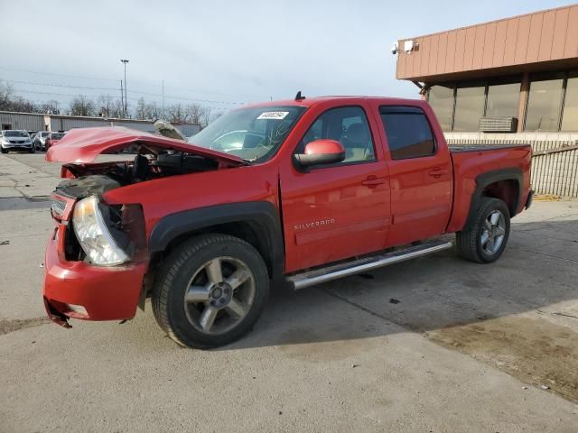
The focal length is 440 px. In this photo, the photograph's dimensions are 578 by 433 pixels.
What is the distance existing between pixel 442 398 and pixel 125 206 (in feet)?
7.58

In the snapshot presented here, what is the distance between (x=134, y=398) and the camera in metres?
2.62

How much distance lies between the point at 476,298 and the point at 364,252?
4.12 ft

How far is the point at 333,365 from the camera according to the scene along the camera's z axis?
302cm

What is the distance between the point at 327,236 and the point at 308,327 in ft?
2.53

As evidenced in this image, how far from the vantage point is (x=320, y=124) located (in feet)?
12.3

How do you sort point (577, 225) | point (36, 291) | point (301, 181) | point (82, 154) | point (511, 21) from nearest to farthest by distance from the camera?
point (82, 154) → point (301, 181) → point (36, 291) → point (577, 225) → point (511, 21)

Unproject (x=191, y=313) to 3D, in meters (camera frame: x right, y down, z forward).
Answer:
(-0.70, 0.70, 3.13)

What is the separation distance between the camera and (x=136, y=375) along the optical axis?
286 centimetres

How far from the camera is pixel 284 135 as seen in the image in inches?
140

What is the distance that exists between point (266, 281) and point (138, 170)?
1315mm

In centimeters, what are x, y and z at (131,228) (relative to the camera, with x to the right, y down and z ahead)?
(-102, 8, 283)

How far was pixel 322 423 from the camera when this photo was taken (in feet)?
7.93

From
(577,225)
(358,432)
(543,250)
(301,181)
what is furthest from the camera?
(577,225)

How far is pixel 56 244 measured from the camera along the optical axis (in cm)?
317

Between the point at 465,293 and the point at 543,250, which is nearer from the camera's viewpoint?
the point at 465,293

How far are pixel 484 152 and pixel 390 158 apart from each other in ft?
5.41

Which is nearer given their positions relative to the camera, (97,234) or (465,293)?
(97,234)

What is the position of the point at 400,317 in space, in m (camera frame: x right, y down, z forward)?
(0.97, 0.89, 3.80)

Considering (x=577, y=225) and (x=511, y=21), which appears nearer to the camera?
(x=577, y=225)

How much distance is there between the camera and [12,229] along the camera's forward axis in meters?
7.12

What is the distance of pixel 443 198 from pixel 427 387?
2381 mm

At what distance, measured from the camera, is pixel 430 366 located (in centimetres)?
301
